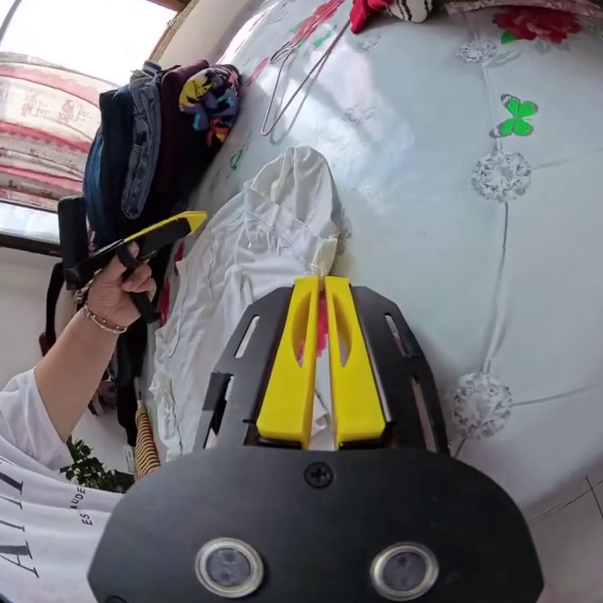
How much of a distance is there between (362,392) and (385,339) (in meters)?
0.02

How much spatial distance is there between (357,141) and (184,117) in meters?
0.36

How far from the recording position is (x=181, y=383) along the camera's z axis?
0.36 m

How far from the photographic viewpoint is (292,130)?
210 mm

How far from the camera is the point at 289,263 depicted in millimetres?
180

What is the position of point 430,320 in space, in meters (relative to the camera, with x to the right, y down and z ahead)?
(0.058, 0.009, 0.102)

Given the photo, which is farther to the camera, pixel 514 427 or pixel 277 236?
pixel 277 236

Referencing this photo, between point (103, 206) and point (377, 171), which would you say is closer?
point (377, 171)

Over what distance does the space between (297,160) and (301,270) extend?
0.293ft

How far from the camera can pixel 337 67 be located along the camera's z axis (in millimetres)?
172

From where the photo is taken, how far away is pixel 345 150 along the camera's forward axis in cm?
15.3

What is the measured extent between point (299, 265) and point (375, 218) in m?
0.06

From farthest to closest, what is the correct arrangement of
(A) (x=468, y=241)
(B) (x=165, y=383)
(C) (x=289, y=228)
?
(B) (x=165, y=383)
(C) (x=289, y=228)
(A) (x=468, y=241)

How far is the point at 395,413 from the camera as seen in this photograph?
62mm

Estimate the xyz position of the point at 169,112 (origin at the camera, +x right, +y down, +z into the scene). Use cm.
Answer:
(-22.9, -31.4, 30.8)

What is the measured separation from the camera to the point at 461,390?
8.7 centimetres

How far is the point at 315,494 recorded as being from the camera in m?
0.04

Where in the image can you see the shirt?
(257, 241)
